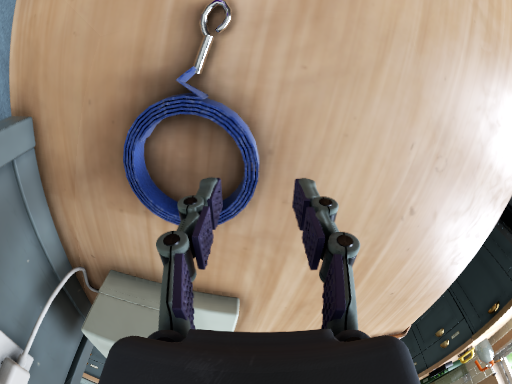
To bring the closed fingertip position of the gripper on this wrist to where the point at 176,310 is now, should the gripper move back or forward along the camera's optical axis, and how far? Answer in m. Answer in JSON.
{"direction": "back", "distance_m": 0.074}

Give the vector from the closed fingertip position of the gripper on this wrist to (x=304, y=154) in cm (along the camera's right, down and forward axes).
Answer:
(3.8, -3.9, 4.0)

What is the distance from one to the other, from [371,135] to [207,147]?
5.30 inches

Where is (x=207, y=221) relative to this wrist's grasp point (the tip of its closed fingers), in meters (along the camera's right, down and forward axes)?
(-0.026, 0.006, -0.025)

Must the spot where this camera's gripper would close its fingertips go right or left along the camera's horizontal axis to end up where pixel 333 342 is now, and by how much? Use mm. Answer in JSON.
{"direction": "right", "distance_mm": 18}

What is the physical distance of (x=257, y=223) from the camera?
214mm

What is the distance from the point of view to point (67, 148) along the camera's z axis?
6.78 inches

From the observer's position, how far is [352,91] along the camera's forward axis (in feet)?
0.503

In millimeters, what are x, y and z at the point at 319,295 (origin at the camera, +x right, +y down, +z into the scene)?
(84, 137, 276)

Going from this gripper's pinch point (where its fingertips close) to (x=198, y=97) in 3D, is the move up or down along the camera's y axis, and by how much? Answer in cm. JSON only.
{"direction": "up", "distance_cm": 7.1}

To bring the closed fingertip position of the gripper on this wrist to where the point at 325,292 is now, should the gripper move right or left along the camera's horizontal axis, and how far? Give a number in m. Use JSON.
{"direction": "right", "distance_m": 0.028}

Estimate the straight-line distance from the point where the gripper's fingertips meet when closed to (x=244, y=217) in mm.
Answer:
73

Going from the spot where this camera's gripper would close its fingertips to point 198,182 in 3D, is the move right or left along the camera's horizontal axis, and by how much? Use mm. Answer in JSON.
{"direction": "left", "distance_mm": 50}

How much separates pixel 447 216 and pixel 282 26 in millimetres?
276

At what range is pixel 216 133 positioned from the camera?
171 mm

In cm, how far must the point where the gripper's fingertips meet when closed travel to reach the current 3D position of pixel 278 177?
5.7

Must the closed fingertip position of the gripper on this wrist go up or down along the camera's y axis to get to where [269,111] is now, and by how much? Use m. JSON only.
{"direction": "up", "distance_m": 0.068}

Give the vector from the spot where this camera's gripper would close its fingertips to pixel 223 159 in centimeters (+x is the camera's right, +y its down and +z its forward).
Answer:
(-2.7, -3.5, 4.2)

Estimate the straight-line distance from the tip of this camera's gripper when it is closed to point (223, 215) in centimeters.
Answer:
5.4

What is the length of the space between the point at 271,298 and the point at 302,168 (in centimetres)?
18.2
